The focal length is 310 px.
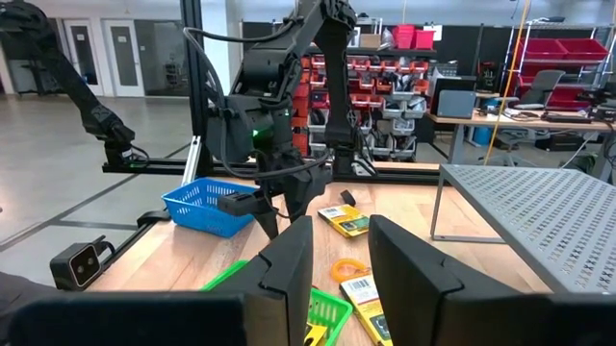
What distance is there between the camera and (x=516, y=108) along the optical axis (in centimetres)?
303.8

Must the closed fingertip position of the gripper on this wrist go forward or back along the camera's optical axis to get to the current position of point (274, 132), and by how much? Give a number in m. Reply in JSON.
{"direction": "forward", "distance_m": 0.301}

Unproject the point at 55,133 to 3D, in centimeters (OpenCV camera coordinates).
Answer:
(-363.5, -59.6, 437.6)

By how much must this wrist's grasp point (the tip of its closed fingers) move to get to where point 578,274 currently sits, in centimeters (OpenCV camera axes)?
(21.2, 6.4, 14.4)

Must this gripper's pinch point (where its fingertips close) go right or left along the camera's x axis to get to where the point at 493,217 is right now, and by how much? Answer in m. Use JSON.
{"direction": "right", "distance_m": 0.194}

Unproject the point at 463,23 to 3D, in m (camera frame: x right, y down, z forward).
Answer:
(2.298, -2.269, 4.602)

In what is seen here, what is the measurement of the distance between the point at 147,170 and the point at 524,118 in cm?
261.8

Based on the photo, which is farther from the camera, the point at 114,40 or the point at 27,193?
the point at 114,40

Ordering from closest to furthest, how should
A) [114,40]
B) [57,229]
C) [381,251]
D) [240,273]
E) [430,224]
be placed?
[240,273], [381,251], [430,224], [57,229], [114,40]

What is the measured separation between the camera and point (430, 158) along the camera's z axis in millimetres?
3606

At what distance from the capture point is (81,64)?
4.858 metres

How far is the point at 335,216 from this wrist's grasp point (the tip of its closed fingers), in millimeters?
494

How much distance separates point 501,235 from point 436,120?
2091 mm

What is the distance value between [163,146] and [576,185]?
3586mm

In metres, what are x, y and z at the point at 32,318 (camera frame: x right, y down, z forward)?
(-0.031, 0.016, 0.035)

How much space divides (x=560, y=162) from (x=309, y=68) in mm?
3009

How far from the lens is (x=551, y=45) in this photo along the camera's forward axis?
4.522 m

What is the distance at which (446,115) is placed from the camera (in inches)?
88.30

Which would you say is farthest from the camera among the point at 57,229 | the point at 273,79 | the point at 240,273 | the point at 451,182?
the point at 57,229

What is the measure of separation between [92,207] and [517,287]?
2787mm

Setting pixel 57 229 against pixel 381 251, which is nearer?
pixel 381 251

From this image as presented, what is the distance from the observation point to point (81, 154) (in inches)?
140.48

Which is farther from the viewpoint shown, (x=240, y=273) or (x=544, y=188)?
(x=544, y=188)

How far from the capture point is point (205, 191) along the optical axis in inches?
25.16

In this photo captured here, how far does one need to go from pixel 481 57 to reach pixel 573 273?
212.37 inches

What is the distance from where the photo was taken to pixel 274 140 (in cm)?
41.5

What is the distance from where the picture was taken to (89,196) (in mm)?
2566
